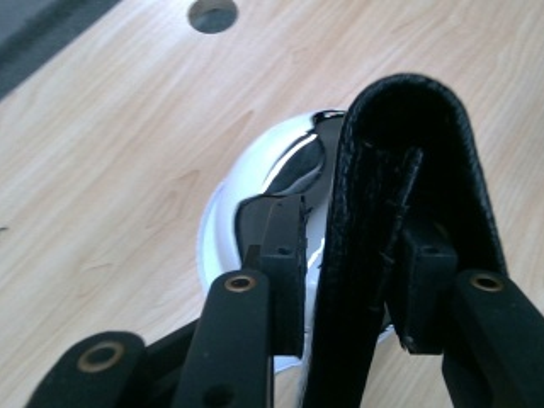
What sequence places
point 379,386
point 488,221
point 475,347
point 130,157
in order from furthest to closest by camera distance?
1. point 130,157
2. point 379,386
3. point 488,221
4. point 475,347

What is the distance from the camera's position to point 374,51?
338 mm

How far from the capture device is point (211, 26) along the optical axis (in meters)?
0.362

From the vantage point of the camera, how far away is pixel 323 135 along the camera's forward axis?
0.187 metres

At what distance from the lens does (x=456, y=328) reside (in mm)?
70

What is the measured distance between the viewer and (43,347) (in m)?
0.279

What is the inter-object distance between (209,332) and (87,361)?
0.062 feet

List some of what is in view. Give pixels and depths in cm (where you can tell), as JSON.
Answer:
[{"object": "case", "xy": [407, 119]}, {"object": "chrome bowl", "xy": [284, 162], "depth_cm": 18.0}]

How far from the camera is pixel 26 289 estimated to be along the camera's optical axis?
0.965ft

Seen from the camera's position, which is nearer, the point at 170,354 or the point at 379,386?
the point at 170,354

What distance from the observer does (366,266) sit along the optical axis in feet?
0.270

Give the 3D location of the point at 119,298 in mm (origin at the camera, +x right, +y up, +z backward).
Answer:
(-113, -70, -285)

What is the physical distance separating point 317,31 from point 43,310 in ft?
1.082

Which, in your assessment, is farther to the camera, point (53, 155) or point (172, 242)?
point (53, 155)

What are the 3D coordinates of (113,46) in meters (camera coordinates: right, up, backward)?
(-0.150, 0.149, -0.363)

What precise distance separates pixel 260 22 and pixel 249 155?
8.71 inches

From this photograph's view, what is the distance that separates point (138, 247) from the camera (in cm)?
29.7

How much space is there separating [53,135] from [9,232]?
88 millimetres
